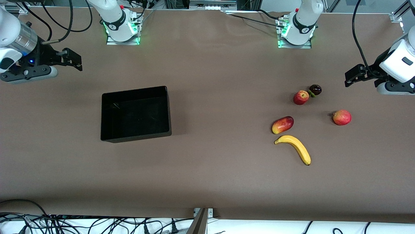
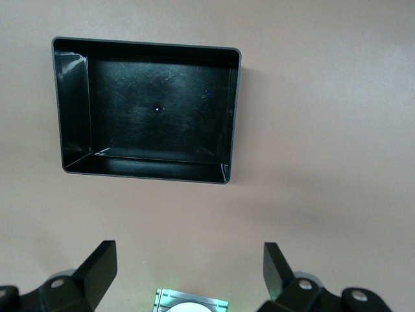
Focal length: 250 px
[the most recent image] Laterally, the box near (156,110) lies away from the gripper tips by 0.098 metres to the left.
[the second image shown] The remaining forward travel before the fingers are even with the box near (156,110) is 0.392 metres.
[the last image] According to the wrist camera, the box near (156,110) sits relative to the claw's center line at 0.114 metres up.
